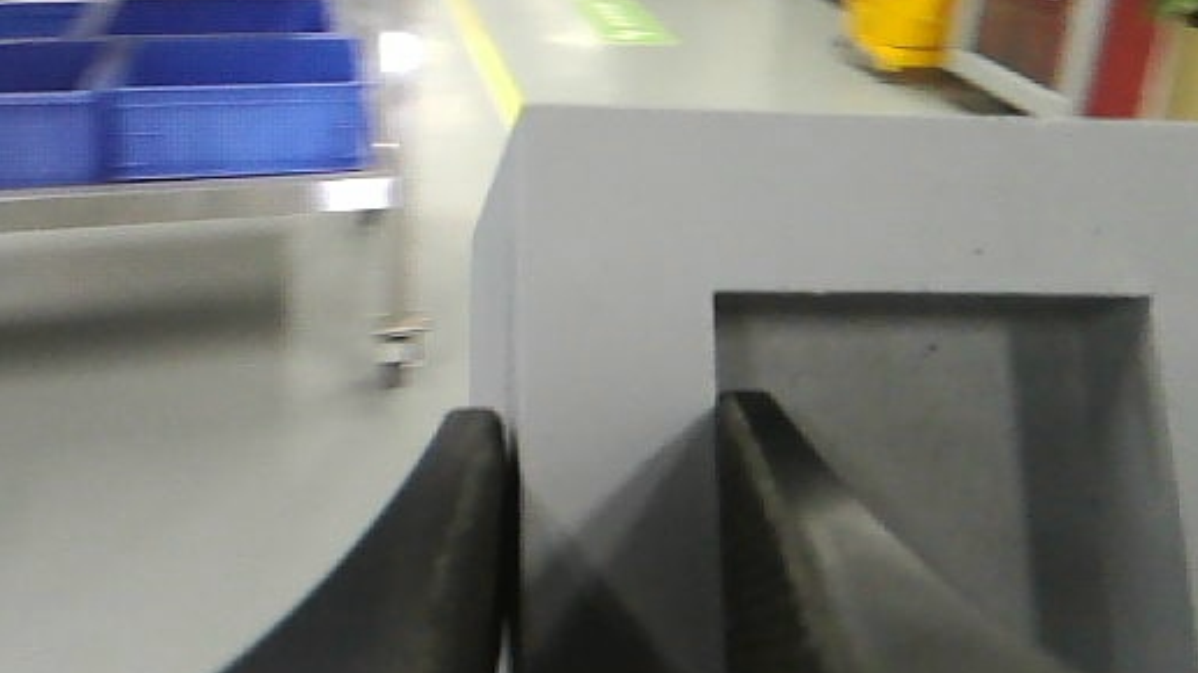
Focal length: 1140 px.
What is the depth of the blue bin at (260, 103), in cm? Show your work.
Actual span ≈ 41.2 cm
Endpoints: (111, 110), (366, 99)
Apparent span = √((366 - 111)² + (110 - 99)²) = 255 px
Distance from the camera = focal length · actual span / apparent span = 1140 · 41.2 / 255 = 184.2 cm
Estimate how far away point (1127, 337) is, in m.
0.134
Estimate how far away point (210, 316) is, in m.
2.276
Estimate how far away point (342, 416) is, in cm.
178.5
